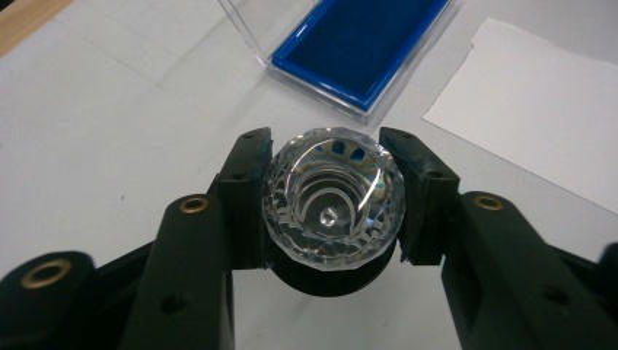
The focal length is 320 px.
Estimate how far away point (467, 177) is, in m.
0.196
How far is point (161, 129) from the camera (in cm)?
23.4
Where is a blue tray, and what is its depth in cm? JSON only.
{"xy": [344, 51], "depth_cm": 22.6}
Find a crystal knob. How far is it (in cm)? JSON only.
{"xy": [333, 204], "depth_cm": 9.4}
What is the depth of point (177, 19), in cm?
28.0
